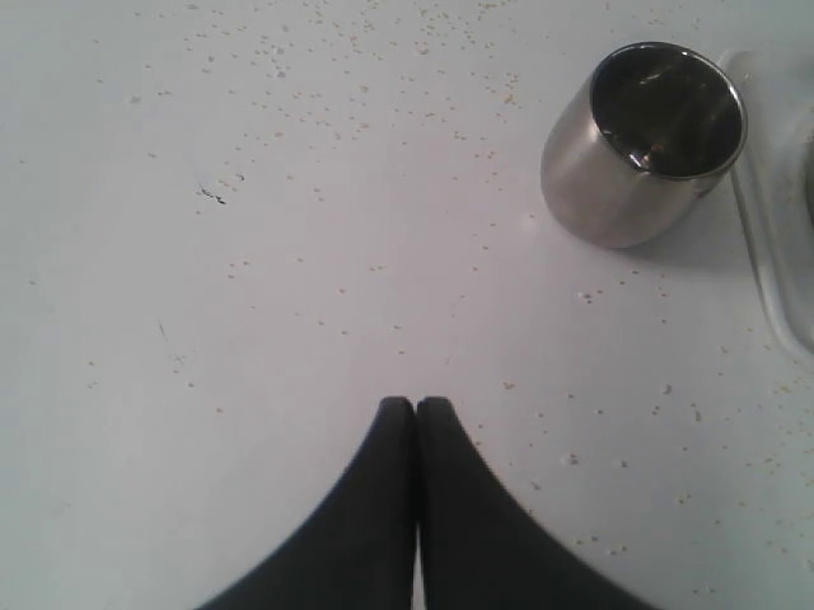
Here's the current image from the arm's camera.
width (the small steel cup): 6.5cm
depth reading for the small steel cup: 29.5cm
